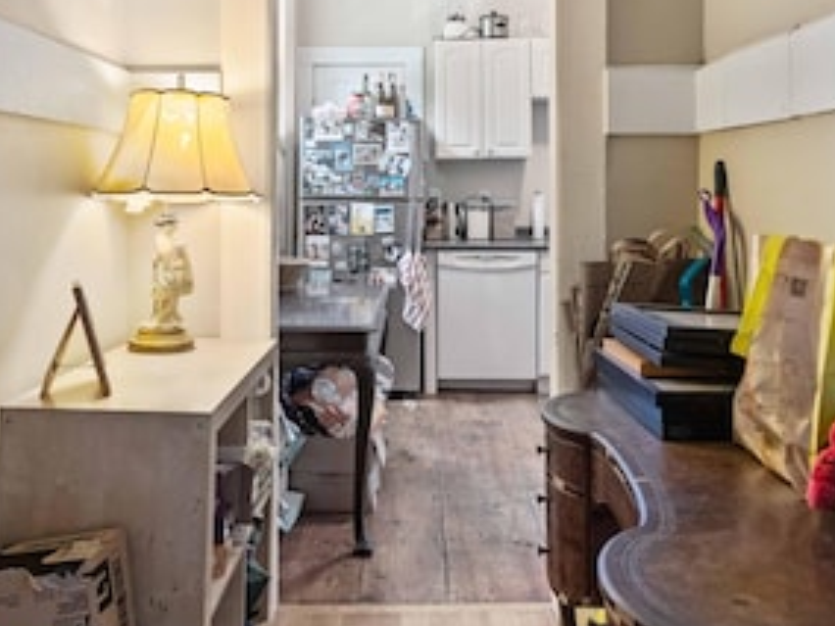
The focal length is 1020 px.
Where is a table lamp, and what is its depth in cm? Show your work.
Position in the image: (166, 177)
Endpoints: (160, 351), (180, 89)
Size in the image = √((180 − 160)² + (351 − 89)²) = 263 px
Real size ≈ 56.6 cm
Depth = focal length × real size ÷ size in the image = 1020 × 56.6 ÷ 263 = 219.5 cm
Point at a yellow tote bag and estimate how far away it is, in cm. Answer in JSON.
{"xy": [824, 342], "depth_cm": 142.1}
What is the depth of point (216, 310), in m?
2.54
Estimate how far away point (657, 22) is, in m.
2.55
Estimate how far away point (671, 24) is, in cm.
255.1
